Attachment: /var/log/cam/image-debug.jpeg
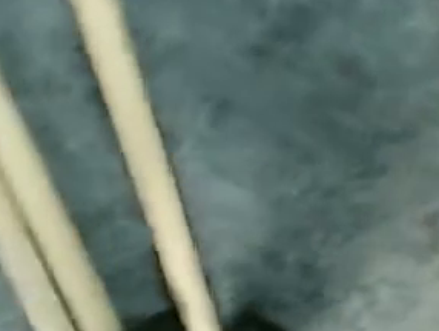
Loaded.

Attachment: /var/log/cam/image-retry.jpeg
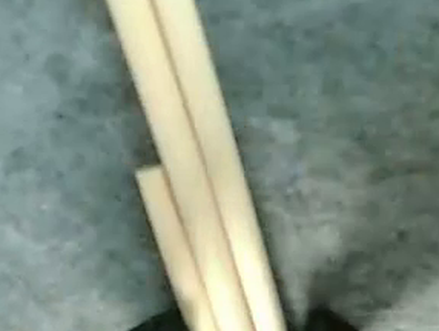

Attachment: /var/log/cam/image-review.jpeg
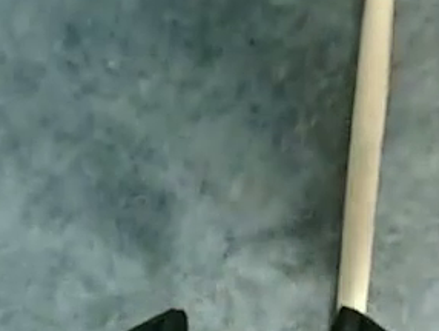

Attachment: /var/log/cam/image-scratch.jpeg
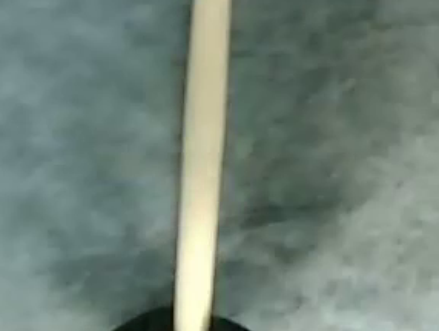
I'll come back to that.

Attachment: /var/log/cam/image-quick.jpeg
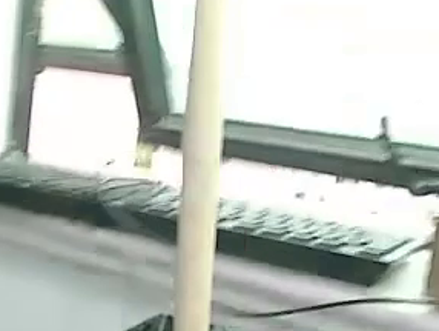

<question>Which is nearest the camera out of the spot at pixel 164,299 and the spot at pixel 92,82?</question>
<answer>spot at pixel 164,299</answer>
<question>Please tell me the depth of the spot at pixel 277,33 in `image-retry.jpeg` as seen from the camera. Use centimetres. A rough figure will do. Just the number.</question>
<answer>9</answer>
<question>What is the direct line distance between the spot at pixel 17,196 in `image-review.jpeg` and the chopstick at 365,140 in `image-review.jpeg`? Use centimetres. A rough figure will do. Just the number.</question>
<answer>6</answer>
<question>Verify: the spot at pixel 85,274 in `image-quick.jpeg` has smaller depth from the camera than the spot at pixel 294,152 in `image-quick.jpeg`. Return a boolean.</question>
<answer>True</answer>
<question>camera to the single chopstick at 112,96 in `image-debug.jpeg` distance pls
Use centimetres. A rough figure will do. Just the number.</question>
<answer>10</answer>
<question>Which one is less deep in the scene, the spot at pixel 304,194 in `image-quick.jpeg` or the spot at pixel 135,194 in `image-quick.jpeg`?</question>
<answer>spot at pixel 135,194 in `image-quick.jpeg`</answer>
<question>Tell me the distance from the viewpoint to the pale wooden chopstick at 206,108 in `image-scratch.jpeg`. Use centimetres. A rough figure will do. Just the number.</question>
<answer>10</answer>
